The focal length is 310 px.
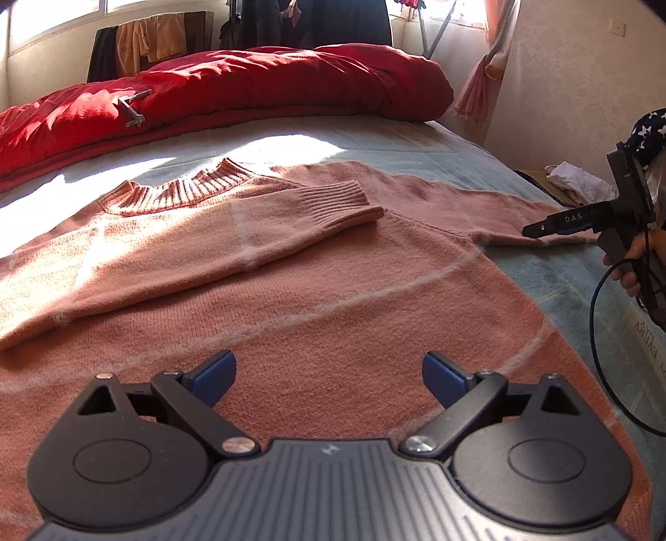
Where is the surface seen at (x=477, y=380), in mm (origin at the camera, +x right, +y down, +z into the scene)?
(51, 35, 96)

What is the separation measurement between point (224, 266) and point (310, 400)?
0.382ft

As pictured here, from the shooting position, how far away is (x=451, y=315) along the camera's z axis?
0.205 metres

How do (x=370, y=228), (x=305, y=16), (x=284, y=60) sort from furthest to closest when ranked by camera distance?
(x=305, y=16), (x=284, y=60), (x=370, y=228)

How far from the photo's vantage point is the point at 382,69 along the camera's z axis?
2.100 feet

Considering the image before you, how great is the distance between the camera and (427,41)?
1.729 meters

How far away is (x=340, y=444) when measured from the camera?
6.1cm

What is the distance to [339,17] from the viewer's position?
117.8 cm

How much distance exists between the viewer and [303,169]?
359 mm

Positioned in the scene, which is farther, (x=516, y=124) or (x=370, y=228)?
(x=516, y=124)

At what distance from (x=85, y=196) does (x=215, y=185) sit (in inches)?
8.18

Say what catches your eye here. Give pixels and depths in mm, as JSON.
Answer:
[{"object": "bed", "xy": [416, 137], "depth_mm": 584}, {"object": "pink curtain", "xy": [479, 92], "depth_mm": 1506}, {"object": "red duvet", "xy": [233, 88], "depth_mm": 493}]

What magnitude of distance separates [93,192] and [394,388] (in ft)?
1.407

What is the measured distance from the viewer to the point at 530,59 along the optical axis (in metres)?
1.082

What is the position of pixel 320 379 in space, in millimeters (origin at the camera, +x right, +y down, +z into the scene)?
(-5, 53, 162)

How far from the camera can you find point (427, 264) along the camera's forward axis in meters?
0.246

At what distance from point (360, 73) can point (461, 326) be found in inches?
24.32

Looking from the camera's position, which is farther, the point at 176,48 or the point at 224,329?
the point at 176,48
